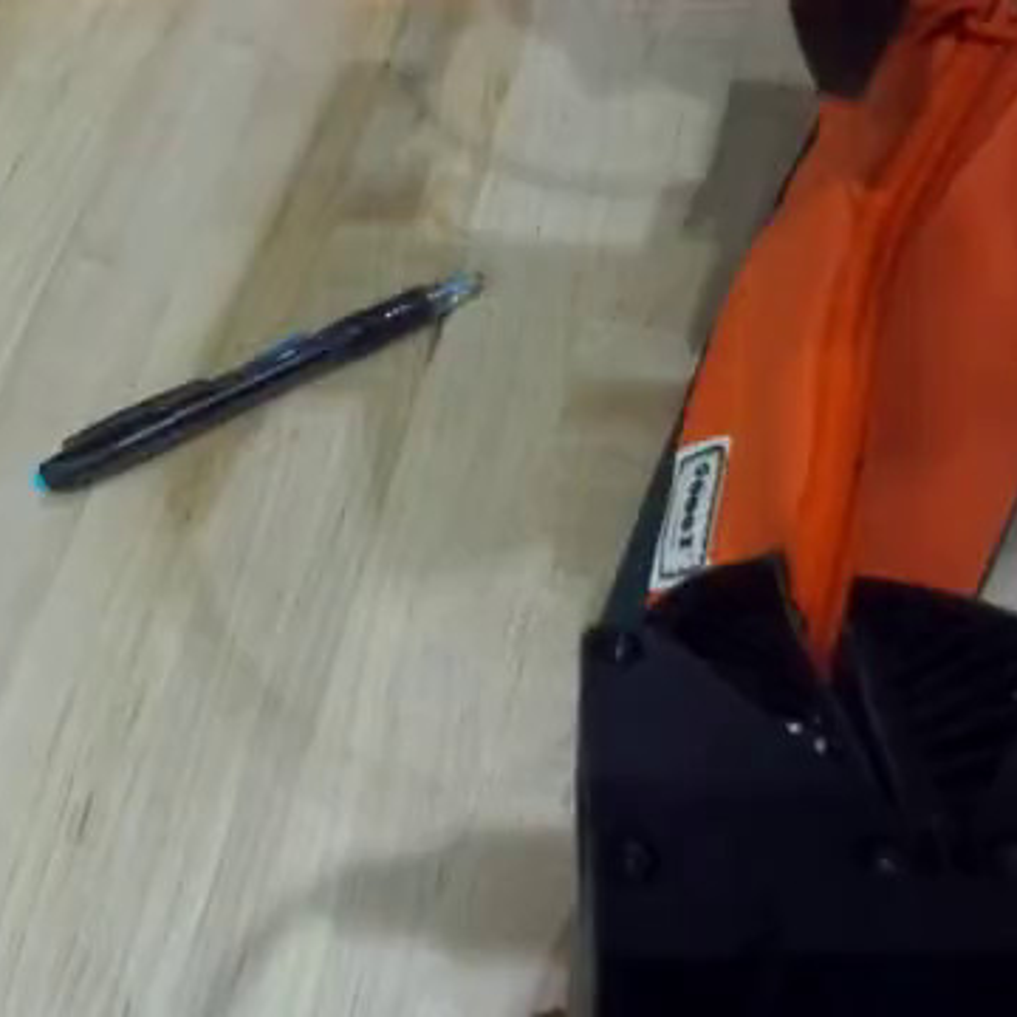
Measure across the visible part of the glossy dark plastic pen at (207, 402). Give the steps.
Physical span ~ 14.7 cm
Edge pixels: (34, 479), (481, 283)
Span in pixels = sqrt((481 - 34)**2 + (479 - 283)**2) = 488 px
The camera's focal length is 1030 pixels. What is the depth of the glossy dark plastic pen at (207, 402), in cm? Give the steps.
Depth = focal length * physical span / span in pixels = 1030 * 14.7 / 488 = 31.0 cm
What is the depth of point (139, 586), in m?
0.297
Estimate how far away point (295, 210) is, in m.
0.349
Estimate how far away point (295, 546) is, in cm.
29.7
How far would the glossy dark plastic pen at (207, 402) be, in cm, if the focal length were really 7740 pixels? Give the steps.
Depth = focal length * physical span / span in pixels = 7740 * 14.7 / 488 = 233.2 cm
